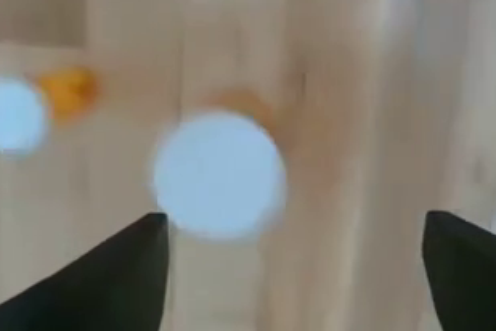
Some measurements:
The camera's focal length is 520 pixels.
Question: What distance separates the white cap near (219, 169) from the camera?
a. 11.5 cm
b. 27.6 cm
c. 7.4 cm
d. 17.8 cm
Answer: d

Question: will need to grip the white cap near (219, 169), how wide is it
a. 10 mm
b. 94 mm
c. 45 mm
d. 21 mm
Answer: c

